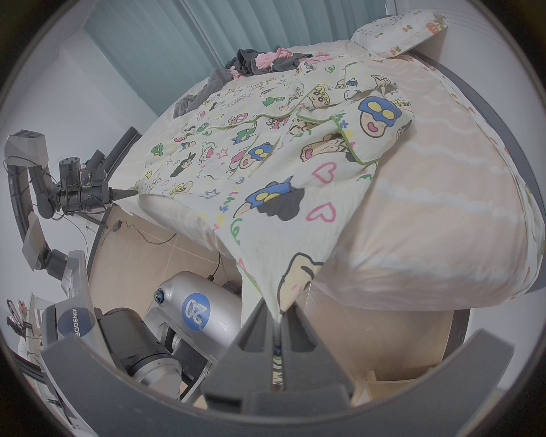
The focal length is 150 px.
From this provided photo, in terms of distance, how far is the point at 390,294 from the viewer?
0.137 metres

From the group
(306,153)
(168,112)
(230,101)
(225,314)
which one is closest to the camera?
(306,153)

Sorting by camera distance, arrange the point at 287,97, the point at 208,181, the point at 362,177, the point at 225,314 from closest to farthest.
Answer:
1. the point at 362,177
2. the point at 208,181
3. the point at 287,97
4. the point at 225,314

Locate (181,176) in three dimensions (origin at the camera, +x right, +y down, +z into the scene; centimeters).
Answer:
(-16.2, -7.5, 23.2)

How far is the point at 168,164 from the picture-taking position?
0.293 metres

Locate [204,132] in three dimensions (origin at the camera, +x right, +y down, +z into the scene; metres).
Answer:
(-0.159, -0.200, 0.293)

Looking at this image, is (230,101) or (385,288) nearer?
(385,288)

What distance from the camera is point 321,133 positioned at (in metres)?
0.128

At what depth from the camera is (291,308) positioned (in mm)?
69

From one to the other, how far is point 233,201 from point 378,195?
144mm

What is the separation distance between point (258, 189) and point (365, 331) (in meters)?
0.560

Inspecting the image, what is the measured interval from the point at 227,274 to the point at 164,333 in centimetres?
33.9

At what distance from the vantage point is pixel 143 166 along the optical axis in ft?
1.355

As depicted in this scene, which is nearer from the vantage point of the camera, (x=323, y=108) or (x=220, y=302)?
(x=323, y=108)

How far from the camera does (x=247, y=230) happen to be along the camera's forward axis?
0.348ft

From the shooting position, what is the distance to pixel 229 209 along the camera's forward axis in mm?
131

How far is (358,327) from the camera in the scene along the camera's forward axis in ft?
1.232

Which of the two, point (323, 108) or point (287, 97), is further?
point (287, 97)

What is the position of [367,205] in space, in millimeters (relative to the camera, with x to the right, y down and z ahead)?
(92, -13, 128)

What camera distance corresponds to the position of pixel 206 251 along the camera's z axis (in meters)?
0.699

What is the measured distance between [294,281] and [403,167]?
0.569 feet

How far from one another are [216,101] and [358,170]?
1.716ft

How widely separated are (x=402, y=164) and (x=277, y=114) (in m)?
0.203
